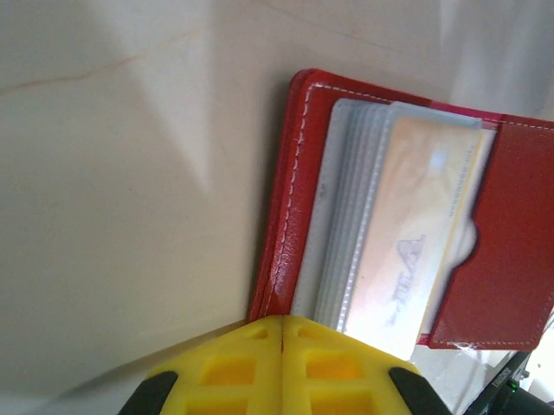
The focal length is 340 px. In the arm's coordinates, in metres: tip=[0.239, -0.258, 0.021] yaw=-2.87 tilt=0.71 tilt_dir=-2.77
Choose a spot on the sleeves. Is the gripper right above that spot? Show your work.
Sleeves: pixel (415, 252)
Going straight down, the gripper lands at: (269, 322)
Offset right in the picture: about 0.048 m
Offset up in the picture: about 0.012 m
Picture right, in the arm's axes = (cos(yaw), sin(yaw)) = (cos(-2.87), sin(-2.87)) = (-0.963, -0.268)
Picture up, in the arm's axes = (-sin(yaw), cos(yaw)) = (0.268, -0.963)
Move = offset right * picture right + offset up * picture up = 0.048 * (-0.963, -0.268) + 0.012 * (0.268, -0.963) = (-0.043, -0.024) m
Goal = tip + move = (0.239, -0.258) + (-0.043, -0.024) = (0.196, -0.282) m
Length of the move = sqrt((-0.043)^2 + (-0.024)^2) = 0.049 m
Lined up (within 0.02 m)? 0.049 >= 0.02, so no
